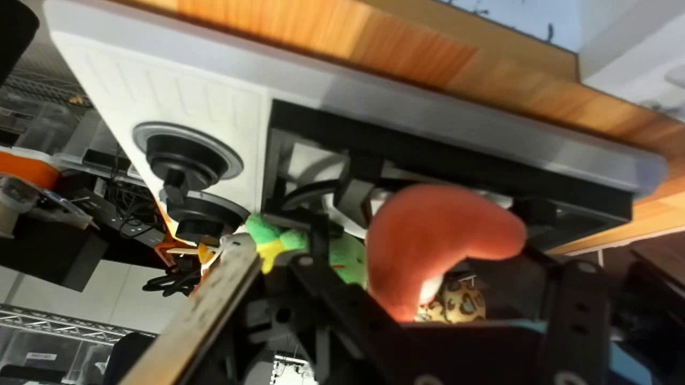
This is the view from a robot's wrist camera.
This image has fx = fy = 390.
From where the picture was taken, the pinkish-red plush toy located at x=428, y=230 is about 12.9 cm away.
From where the picture was taken, point x=611, y=237 is about 21.2 cm away.
In terms of distance to the camera, between point x=89, y=302 and point x=568, y=84 the larger belongs to point x=89, y=302.
Of point x=110, y=301 and point x=180, y=123, the camera is farther from point x=110, y=301.
Measured point to point, point x=367, y=31 and the pinkish-red plush toy located at x=428, y=230 are 6.6 cm apart.
